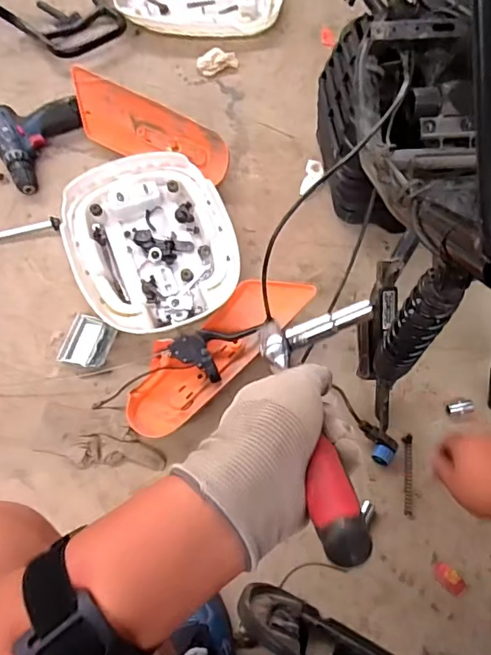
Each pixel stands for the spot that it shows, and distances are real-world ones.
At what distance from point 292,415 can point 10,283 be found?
79.0 centimetres

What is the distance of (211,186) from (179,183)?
6.5cm

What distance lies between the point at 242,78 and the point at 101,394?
0.774 m

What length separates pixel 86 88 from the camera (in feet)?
3.342

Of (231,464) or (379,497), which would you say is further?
(379,497)

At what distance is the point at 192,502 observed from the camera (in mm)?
230

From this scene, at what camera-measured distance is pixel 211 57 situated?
1142 millimetres

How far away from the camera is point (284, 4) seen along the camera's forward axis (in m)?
1.252

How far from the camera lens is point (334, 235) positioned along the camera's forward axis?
3.020ft

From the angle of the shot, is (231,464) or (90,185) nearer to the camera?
(231,464)

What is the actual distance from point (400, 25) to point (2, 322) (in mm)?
752

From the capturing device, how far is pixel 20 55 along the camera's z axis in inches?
47.43

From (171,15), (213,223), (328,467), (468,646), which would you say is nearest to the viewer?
(328,467)

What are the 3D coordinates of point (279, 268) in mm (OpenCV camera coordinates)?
(65, -104, 907)

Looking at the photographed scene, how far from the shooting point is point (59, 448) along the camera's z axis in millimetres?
750

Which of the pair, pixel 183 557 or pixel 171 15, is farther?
pixel 171 15

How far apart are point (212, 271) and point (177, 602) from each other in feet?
2.252

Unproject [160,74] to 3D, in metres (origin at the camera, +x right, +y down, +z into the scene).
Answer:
(-0.178, -0.539, 1.142)

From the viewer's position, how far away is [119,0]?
4.017 ft

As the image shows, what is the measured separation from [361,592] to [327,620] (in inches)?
2.43

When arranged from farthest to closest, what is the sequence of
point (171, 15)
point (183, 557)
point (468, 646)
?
point (171, 15)
point (468, 646)
point (183, 557)

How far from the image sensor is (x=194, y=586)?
227 millimetres

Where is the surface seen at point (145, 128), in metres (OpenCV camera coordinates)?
(-0.195, -0.391, 1.046)
